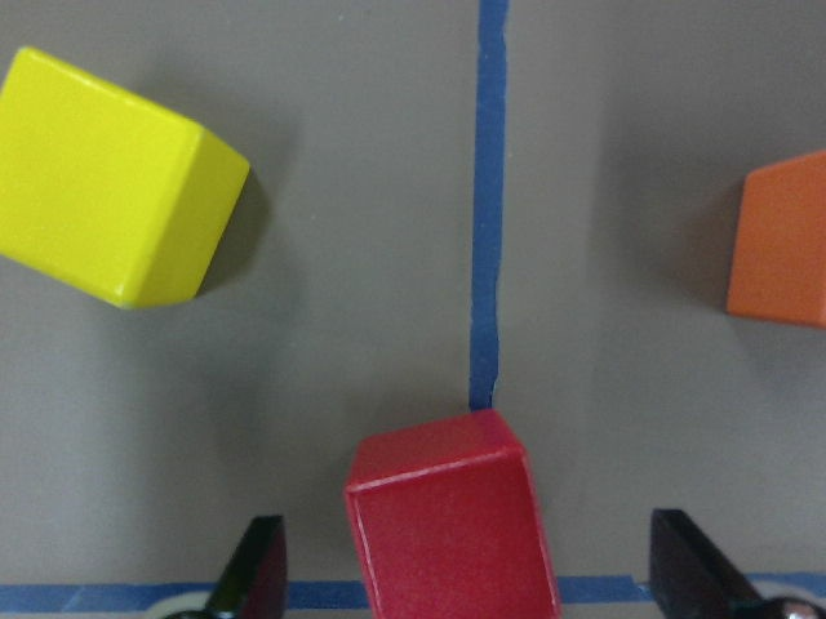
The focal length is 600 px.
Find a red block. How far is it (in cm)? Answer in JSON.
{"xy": [443, 510], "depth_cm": 15.5}
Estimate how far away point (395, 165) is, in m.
0.197
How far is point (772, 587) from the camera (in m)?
0.212
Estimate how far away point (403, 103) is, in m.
0.196
